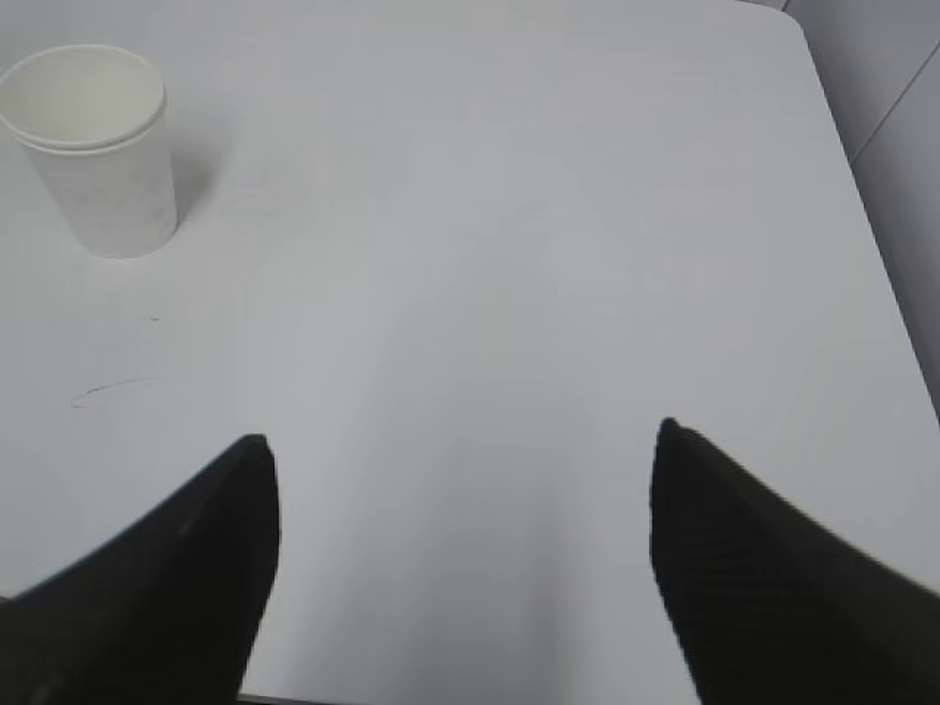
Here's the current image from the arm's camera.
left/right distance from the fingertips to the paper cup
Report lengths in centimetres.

Left 19 cm

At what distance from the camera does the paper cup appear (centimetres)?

37 cm

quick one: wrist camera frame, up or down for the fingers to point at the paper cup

Up

